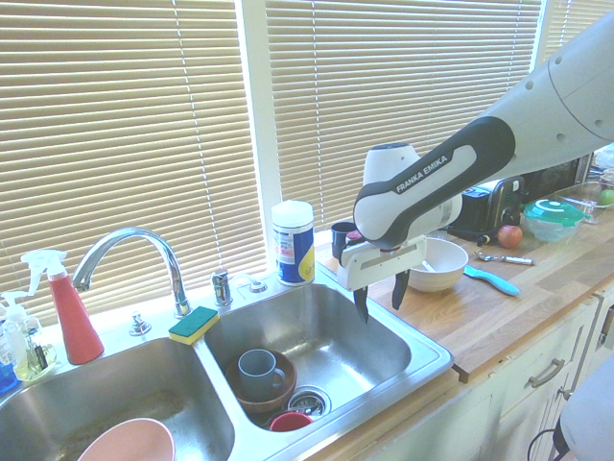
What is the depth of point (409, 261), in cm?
75.0
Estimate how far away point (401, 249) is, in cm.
73.1
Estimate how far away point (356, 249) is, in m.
0.685
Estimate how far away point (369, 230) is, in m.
0.545
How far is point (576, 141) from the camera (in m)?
0.380
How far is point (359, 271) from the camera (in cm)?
68.8
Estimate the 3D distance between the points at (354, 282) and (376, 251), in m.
0.071
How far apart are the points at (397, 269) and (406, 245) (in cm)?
5.2
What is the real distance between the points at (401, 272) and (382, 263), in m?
0.071
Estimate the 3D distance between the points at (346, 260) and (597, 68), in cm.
43.3
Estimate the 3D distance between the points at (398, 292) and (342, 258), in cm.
18.2
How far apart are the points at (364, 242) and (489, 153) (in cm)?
31.5
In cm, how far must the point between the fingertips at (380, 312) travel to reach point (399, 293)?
5.6
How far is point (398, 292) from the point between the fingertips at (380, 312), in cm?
5.6
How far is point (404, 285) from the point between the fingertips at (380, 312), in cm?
7.5
